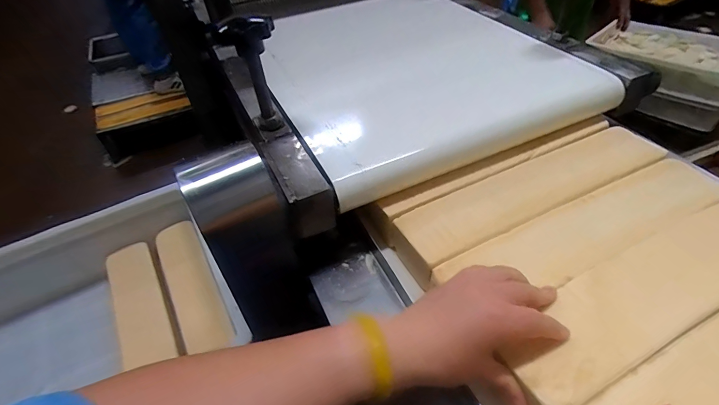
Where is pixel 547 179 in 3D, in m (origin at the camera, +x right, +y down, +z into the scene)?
(0.226, -0.028, 0.463)

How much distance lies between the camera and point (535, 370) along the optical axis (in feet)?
1.004

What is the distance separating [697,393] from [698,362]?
2.9 cm

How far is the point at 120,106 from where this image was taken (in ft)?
6.106

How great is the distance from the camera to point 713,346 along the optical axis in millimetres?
314

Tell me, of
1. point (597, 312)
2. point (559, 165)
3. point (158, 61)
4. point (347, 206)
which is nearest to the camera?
point (597, 312)

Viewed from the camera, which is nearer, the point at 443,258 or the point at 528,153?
the point at 443,258

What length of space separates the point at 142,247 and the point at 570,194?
0.741m

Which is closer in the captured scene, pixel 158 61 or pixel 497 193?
pixel 497 193

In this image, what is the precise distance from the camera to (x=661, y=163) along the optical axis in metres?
0.468

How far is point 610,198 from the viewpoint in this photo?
43.4 cm

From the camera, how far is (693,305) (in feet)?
1.121

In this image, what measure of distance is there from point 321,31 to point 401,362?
0.741 meters

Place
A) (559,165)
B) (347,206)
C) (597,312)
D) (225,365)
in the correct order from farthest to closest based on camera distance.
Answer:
(559,165) → (347,206) → (597,312) → (225,365)

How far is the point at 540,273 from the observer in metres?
0.371

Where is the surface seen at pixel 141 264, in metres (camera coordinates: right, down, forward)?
(-0.429, 0.121, 0.758)

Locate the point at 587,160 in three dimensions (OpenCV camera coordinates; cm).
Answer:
(28.4, -5.3, 48.1)

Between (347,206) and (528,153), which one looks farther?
(528,153)

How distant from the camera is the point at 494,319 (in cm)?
28.9

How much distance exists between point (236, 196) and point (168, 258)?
1.435 ft

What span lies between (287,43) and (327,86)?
0.210m

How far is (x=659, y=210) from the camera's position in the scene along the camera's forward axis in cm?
41.8

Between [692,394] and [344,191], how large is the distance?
335 mm
